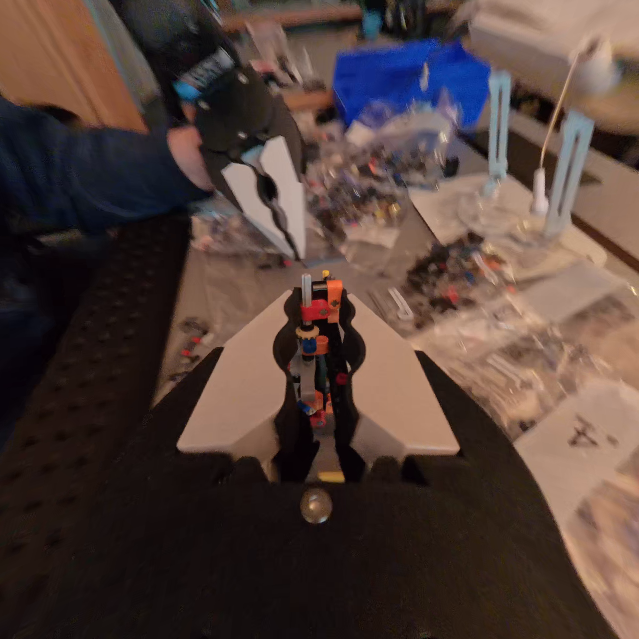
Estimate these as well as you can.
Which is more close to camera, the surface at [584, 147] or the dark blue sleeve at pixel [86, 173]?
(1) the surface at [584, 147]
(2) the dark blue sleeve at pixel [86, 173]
(1)
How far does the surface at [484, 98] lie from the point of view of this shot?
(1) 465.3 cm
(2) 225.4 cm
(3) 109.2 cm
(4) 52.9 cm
(4)
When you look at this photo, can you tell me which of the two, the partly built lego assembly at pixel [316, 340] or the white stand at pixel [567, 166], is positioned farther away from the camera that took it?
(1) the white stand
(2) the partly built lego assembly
(1)
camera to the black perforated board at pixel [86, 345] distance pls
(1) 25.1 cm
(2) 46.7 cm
(1)
